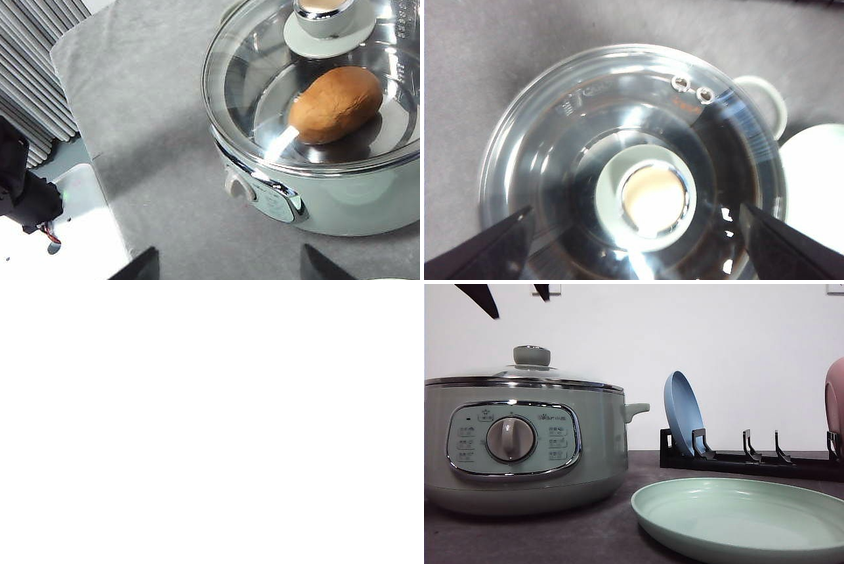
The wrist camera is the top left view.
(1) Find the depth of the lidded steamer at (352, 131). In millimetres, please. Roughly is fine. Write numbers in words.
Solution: Three hundred eighty-two millimetres.
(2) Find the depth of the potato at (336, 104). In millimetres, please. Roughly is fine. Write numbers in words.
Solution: Three hundred fifty-four millimetres.
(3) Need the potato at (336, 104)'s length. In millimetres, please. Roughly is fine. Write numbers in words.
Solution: Eighty-seven millimetres.
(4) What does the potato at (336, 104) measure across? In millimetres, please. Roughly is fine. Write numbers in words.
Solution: Sixty-one millimetres.
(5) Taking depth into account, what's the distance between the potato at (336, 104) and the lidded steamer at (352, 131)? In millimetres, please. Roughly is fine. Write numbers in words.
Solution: Forty-two millimetres.
